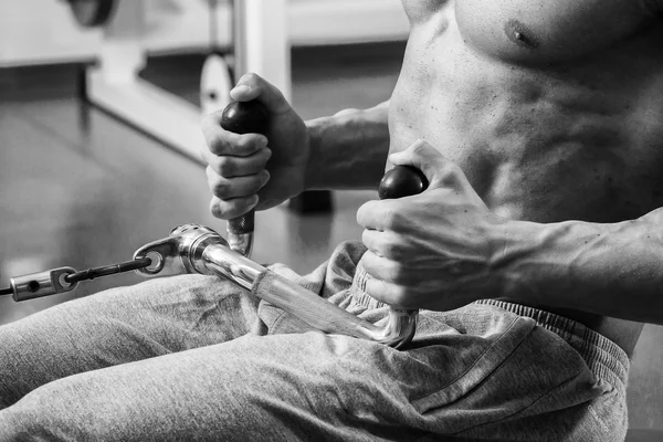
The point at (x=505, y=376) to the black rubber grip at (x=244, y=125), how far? 0.33 m
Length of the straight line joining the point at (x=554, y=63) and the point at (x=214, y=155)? 0.31 m
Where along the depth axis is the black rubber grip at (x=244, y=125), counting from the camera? 1.39 m
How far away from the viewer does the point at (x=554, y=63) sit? 1.29 m
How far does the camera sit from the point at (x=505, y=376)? 1.25 m
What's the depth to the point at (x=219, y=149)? 1.39 m
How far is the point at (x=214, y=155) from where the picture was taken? 1.40 m
